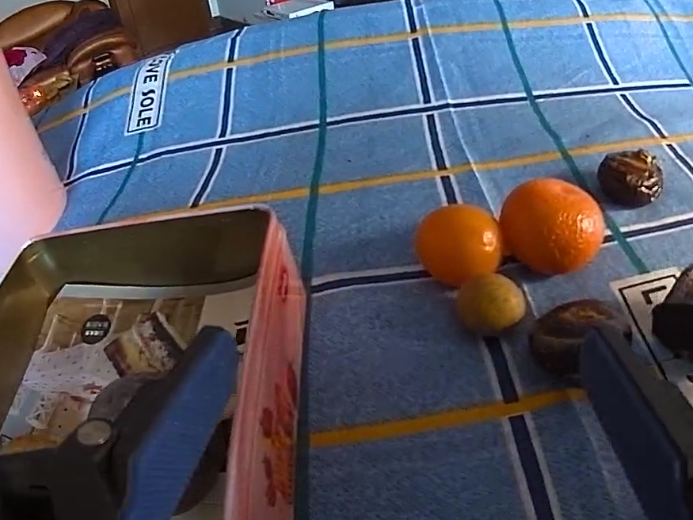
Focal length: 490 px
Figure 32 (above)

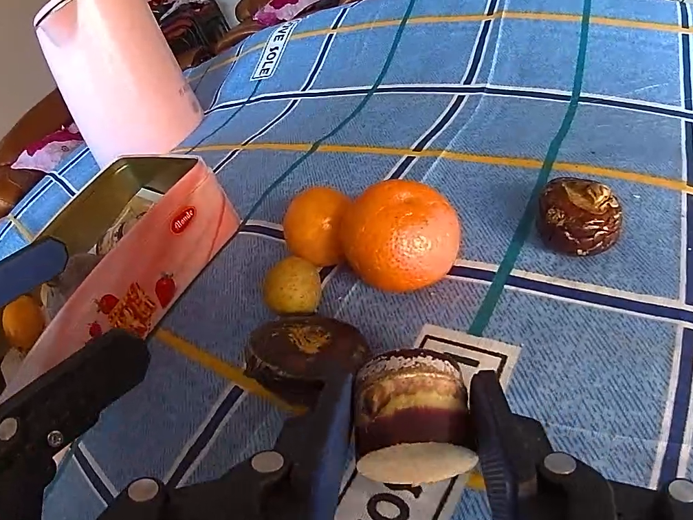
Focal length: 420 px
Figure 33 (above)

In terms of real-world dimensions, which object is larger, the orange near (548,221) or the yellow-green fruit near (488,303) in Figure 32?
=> the orange
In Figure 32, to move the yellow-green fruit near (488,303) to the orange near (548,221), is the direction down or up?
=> up
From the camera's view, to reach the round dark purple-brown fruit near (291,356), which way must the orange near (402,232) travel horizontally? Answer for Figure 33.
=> left
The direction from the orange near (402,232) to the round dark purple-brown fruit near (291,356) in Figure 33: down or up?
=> down
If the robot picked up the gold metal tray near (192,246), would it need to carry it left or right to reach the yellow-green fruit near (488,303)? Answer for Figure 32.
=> right
